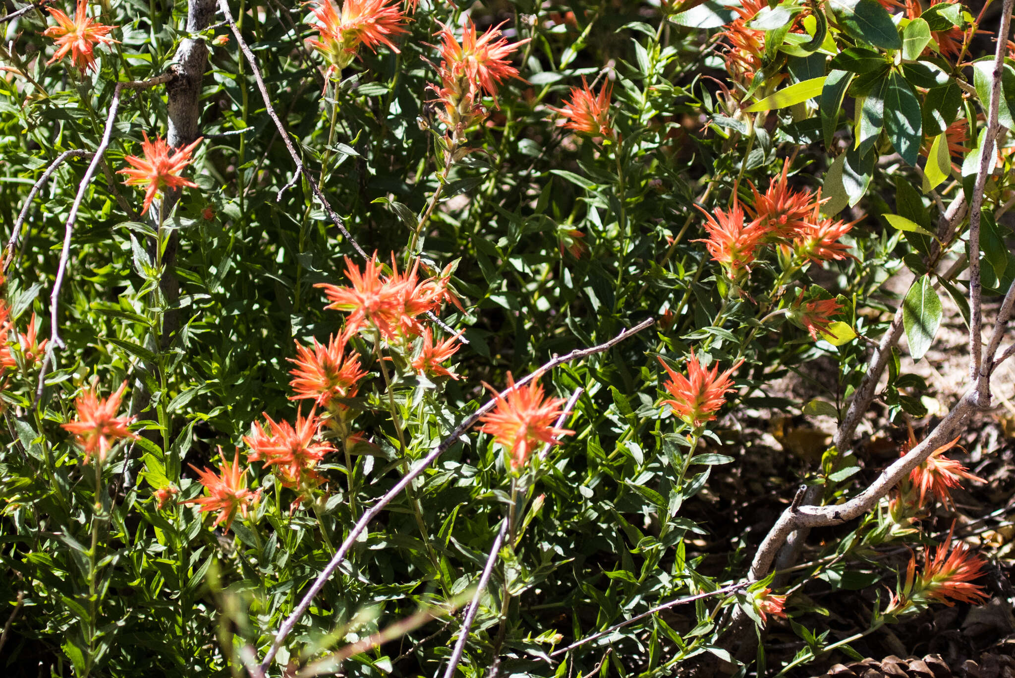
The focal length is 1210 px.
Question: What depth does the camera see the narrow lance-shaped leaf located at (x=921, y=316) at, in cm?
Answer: 82.1 cm

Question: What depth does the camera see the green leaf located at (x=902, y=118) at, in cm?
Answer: 73.4 cm

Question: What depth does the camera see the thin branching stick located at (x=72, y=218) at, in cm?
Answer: 72.5 cm

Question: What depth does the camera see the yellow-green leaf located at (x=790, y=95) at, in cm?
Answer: 76.3 cm

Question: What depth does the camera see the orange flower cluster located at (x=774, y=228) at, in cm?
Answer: 79.0 cm

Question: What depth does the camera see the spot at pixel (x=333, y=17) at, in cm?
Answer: 77.7 cm

